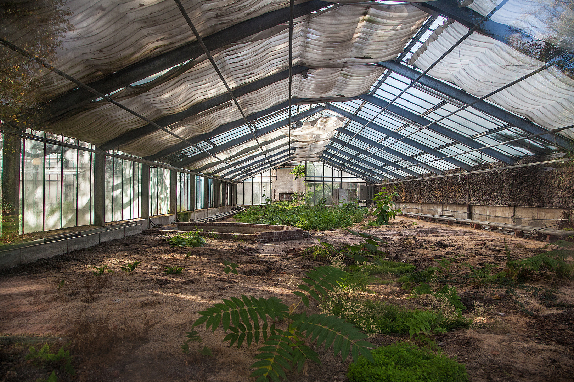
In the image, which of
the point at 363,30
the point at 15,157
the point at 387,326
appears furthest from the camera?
the point at 363,30

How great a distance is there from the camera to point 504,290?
4535 millimetres

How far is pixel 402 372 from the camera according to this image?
7.05 feet

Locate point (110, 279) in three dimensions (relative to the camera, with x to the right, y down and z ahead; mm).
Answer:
(-3051, 1536, 4977)

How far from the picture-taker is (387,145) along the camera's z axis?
21359 mm

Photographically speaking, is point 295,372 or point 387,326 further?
point 387,326

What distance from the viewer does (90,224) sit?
984cm

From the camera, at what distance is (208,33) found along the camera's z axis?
6.06 meters

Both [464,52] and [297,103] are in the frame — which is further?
[297,103]

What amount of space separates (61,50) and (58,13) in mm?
2521

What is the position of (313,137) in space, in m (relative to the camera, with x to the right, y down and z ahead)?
(1.62, -3.31, 17.91)

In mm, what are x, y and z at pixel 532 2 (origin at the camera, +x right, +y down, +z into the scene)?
(1975, -1522, 2324)

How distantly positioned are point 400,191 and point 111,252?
2761cm

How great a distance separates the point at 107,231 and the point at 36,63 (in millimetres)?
8897

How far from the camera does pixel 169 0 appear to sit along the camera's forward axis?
4.71 metres

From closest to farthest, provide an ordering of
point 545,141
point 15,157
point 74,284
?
point 74,284
point 15,157
point 545,141

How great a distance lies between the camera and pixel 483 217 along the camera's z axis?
16969 mm

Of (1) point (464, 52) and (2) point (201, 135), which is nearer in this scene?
(1) point (464, 52)

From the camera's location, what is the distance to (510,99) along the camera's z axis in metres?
9.20

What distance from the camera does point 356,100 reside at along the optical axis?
50.8ft

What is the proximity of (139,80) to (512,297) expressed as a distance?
7911 millimetres

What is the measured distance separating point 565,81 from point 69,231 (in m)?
10.6

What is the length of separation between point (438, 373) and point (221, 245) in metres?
8.05
